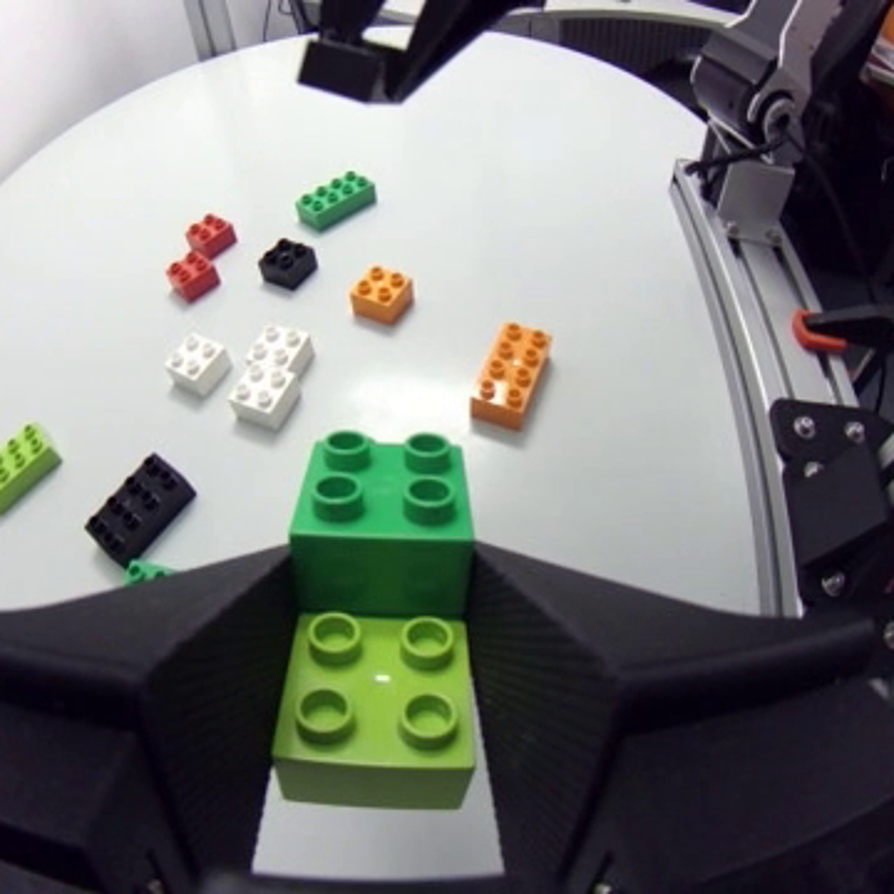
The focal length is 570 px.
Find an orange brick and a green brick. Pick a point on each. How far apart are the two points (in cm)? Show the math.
Orange brick: pixel (510, 373), depth ≈ 32.1 cm
Green brick: pixel (383, 525), depth ≈ 9.4 cm
Gap in the image plane ≈ 8.6 cm
Depth gap = 32.1 - 9.4 = 22.7 cm
Distance = sqrt(gap in the image plane^2 + depth gap^2) = sqrt(8.6^2 + 22.7^2) = 24.3 cm
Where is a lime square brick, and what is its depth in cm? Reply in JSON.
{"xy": [23, 460], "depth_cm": 32.1}
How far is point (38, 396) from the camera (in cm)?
38.3
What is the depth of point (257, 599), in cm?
7.3
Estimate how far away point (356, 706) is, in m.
0.08
